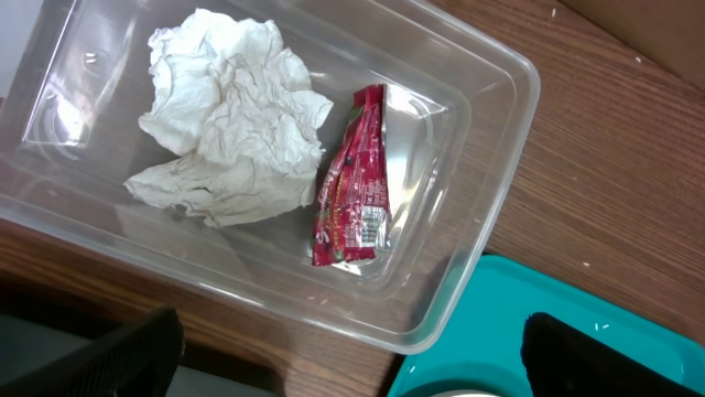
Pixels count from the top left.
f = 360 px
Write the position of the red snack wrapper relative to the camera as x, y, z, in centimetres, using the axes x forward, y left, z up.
(27.0, 0.2, -2.0)
